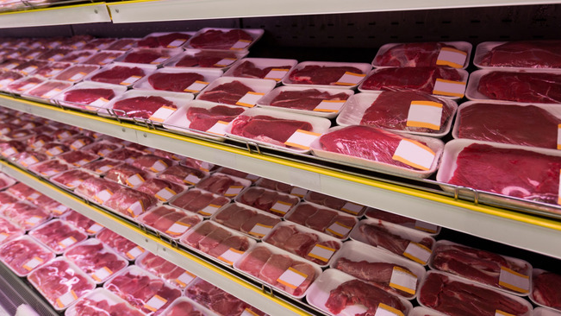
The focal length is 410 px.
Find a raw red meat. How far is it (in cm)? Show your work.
Pixel: (364, 143)
Endpoints: (321, 136), (427, 168)
Size in pixels = sqrt((427 - 321)^2 + (168 - 136)^2) = 111 px
True size ≈ 16.8 cm
Depth = focal length * true size / size in pixels = 410 * 16.8 / 111 = 62.1 cm
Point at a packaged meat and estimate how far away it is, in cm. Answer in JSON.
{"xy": [539, 86], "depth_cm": 64.0}
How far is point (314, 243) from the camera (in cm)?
86.2
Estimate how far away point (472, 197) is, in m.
0.492
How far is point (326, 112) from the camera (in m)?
0.747
